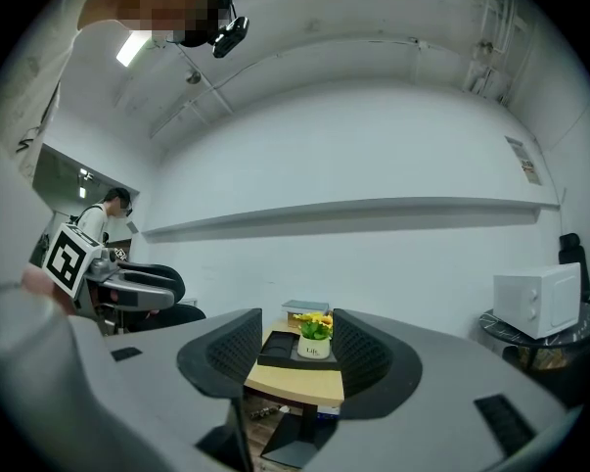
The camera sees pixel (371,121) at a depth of 91.1 cm.
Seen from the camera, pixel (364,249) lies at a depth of 89.0 cm.
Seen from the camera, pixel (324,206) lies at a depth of 92.2 cm.
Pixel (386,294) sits 78.5 cm from the camera.
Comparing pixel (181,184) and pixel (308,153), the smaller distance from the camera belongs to pixel (308,153).
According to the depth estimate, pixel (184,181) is 150.7 cm from the camera.
